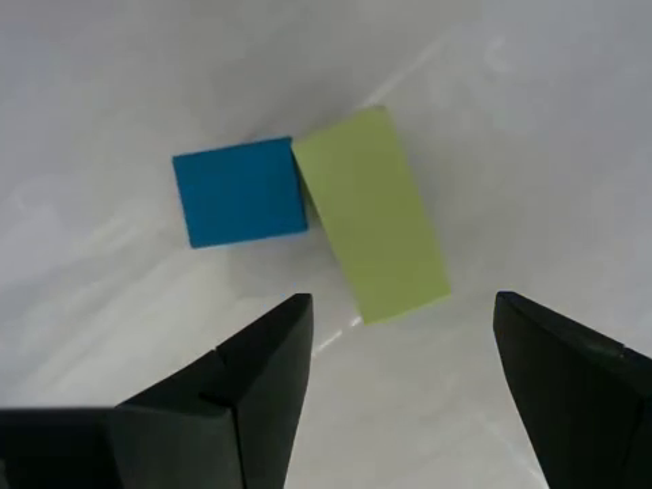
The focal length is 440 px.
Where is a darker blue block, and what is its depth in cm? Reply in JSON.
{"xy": [241, 193], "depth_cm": 13.2}
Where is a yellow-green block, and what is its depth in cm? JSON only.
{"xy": [372, 215], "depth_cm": 13.1}
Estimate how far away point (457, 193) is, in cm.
16.1
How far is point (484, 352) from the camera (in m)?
0.171
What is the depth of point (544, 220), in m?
0.164
